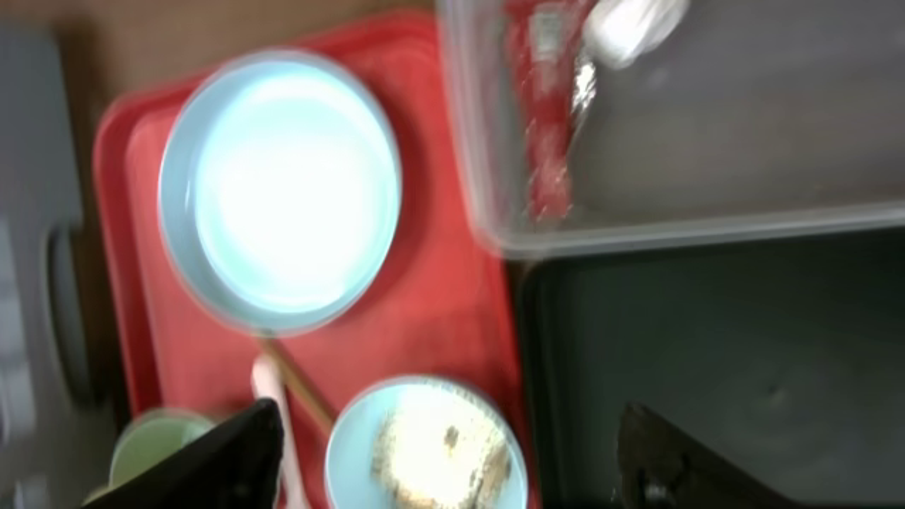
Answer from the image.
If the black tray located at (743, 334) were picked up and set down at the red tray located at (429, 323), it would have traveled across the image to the left.
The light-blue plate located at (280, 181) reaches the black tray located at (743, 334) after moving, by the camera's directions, 0.285 m right, 0.097 m down and 0.066 m back.
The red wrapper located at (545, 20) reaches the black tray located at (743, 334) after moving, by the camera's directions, 0.110 m right, 0.181 m down and 0.008 m back.
